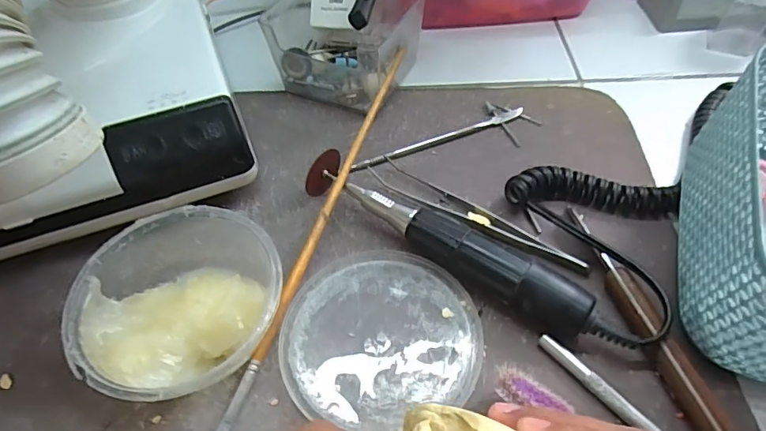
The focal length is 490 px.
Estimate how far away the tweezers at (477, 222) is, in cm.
30.6
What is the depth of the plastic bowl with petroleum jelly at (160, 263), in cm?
26.0
